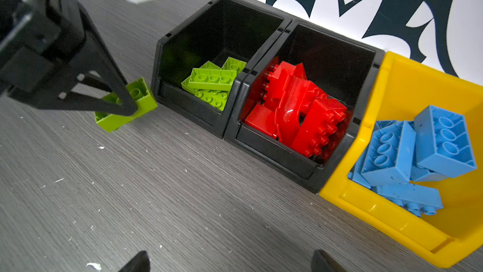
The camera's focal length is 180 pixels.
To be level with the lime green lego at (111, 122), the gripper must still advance 13.3 centimeters.
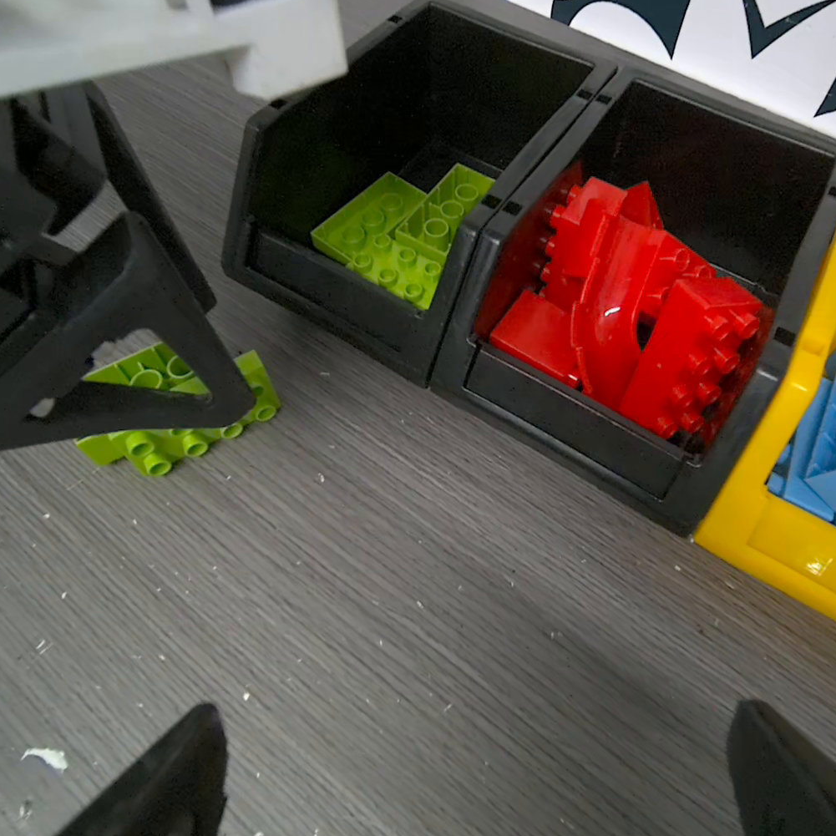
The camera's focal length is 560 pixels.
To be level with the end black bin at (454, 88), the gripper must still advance 32.1 centimeters.
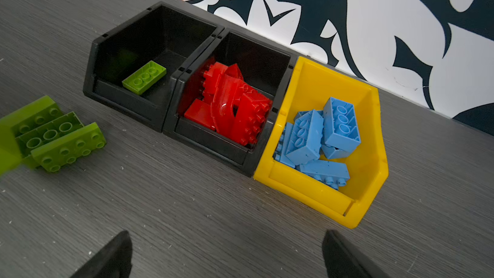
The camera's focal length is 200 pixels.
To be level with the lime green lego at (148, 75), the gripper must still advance 25.7 centimeters.
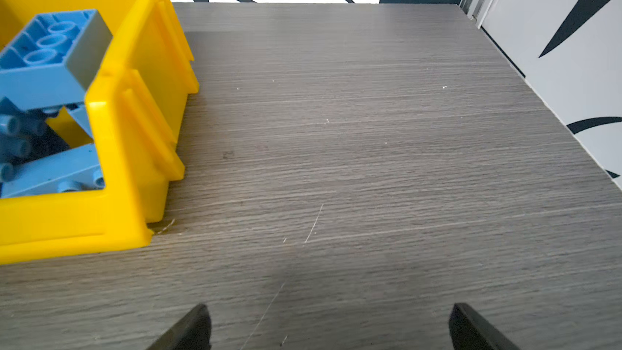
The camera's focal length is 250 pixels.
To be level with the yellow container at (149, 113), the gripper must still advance 7.5 centimeters.
